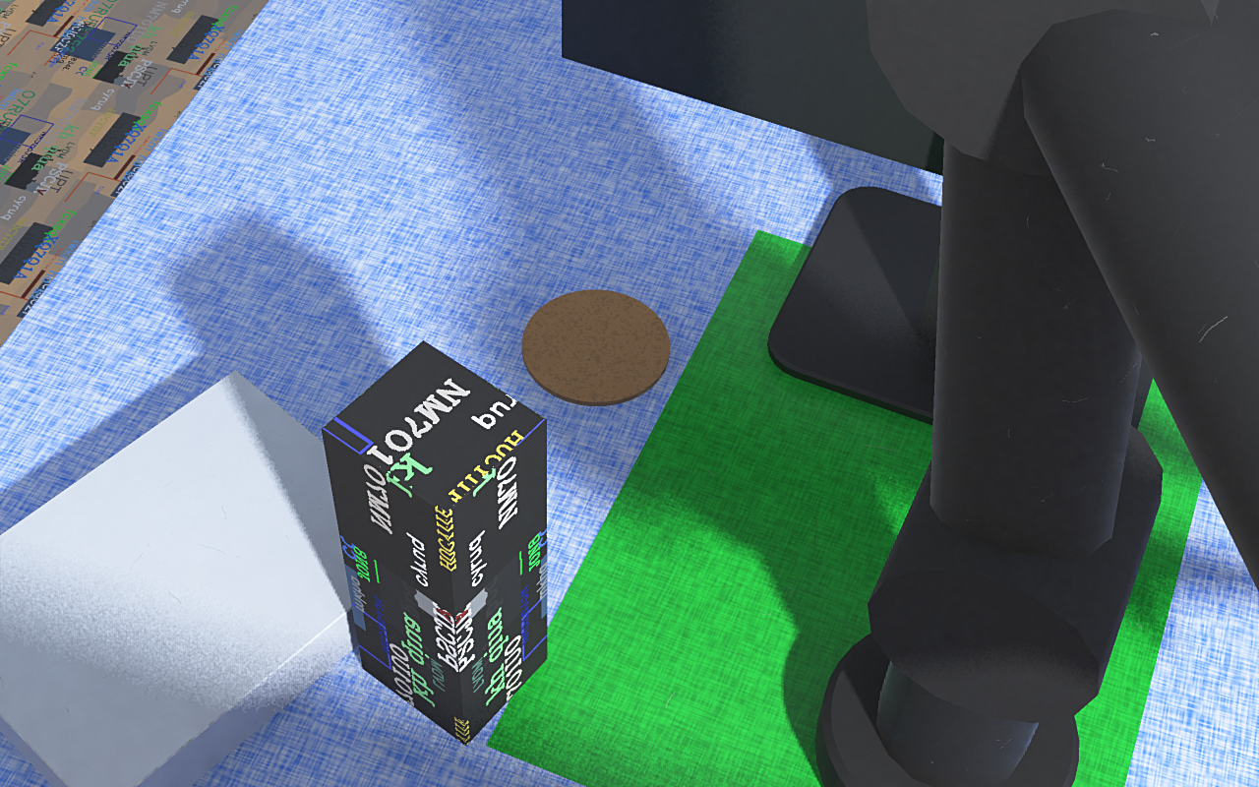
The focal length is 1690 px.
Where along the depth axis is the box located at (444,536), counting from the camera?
70.1 cm

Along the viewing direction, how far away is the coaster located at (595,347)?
100.6 cm

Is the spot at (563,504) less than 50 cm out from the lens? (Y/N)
N

